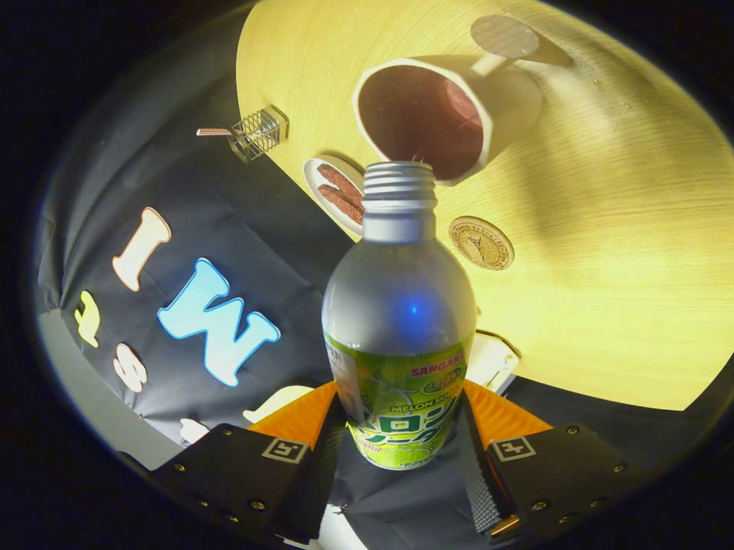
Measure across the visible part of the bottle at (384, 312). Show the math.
Real size ~ 5.9 cm
Edge pixels: (323, 300), (474, 331)
Size in pixels = sqrt((474 - 323)**2 + (331 - 300)**2) = 154 px
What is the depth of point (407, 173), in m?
0.080
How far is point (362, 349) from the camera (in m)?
0.082
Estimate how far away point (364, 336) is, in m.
0.081
